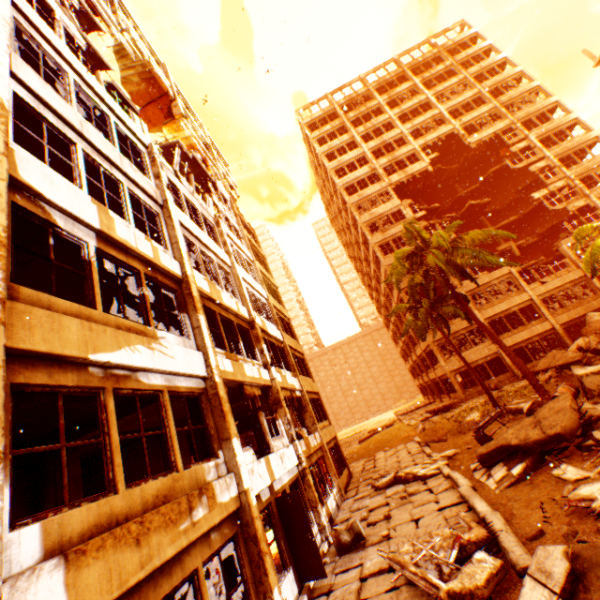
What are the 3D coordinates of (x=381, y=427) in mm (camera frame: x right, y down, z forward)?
(10863, 17017, 40188)

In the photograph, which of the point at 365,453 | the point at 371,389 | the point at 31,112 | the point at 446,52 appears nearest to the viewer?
the point at 31,112

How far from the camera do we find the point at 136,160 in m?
11.2

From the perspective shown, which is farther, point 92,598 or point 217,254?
point 217,254

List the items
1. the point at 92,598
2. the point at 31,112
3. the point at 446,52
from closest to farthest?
the point at 92,598, the point at 31,112, the point at 446,52

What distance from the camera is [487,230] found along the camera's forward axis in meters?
18.0

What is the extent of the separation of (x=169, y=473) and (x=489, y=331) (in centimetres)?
1692

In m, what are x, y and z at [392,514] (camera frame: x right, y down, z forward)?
(3.20, 7.43, 10.41)

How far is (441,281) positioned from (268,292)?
39.5 feet

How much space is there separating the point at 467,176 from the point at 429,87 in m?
13.0

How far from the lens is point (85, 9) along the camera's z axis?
11969 mm

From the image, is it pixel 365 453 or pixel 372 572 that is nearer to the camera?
pixel 372 572

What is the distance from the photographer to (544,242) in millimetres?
36844

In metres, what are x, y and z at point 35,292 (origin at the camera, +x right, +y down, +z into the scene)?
(-3.88, -0.12, 4.39)

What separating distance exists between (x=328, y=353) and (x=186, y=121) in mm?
62998

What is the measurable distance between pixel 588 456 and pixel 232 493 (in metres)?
9.03

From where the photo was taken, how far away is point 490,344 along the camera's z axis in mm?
27312

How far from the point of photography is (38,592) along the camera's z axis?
2.88m

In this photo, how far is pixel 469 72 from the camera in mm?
37000

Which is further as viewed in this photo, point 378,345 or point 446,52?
point 378,345

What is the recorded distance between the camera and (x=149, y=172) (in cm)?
1052

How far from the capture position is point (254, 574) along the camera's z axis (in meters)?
6.15

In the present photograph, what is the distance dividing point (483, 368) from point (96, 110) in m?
38.9
